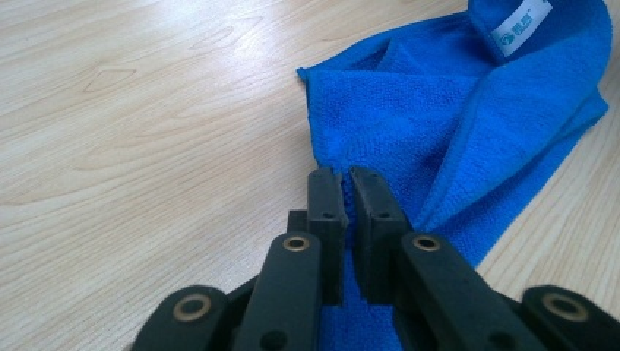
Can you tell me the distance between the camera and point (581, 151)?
18.6 cm

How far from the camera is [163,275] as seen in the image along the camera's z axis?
0.429 feet

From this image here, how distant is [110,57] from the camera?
0.659 feet

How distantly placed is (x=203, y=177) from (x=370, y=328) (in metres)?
0.10

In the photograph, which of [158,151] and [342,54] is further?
[342,54]

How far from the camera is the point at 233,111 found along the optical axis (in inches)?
7.21

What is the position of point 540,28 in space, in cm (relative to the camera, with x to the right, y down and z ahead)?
(14.7, -9.3, 20.0)

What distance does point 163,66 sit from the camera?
0.20m

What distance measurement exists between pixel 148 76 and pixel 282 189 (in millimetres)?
116

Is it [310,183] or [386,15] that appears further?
[386,15]

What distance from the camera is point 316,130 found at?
0.14 m

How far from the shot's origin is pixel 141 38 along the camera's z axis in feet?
0.70

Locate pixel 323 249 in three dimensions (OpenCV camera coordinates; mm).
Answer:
(4, 19, 79)

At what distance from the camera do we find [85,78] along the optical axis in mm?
190

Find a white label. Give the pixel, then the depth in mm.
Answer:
(519, 25), 200 mm

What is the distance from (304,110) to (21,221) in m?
0.15

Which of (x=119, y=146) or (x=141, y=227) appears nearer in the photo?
(x=141, y=227)

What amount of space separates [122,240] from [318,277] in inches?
4.45
